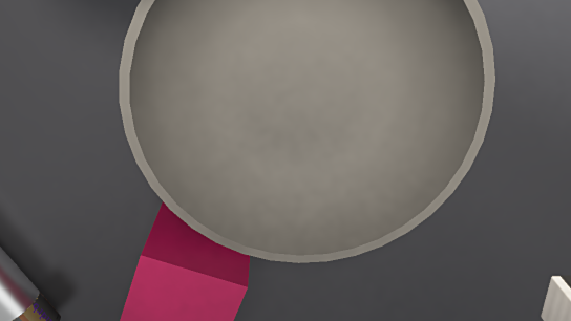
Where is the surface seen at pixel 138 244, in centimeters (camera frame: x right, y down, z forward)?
(-5.8, 3.3, 20.3)

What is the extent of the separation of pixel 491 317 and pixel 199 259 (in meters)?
0.13

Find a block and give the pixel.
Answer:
[182,289]

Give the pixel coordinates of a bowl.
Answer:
(305, 103)

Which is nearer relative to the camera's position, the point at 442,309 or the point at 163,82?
the point at 163,82

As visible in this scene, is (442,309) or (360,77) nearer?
(360,77)

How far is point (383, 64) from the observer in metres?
0.17

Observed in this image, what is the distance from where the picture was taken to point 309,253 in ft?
0.56

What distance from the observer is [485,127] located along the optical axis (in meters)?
0.15

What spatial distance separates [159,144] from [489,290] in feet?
0.48

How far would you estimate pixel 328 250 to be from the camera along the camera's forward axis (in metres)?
0.17

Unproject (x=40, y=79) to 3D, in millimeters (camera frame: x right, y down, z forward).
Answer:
(-83, -28, 175)

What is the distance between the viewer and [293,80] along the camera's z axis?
0.17 m

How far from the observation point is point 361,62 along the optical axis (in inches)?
6.75

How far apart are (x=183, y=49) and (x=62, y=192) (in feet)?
0.25

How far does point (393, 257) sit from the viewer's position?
0.21 meters

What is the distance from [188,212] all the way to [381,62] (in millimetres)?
79

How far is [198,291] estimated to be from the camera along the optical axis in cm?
15.7
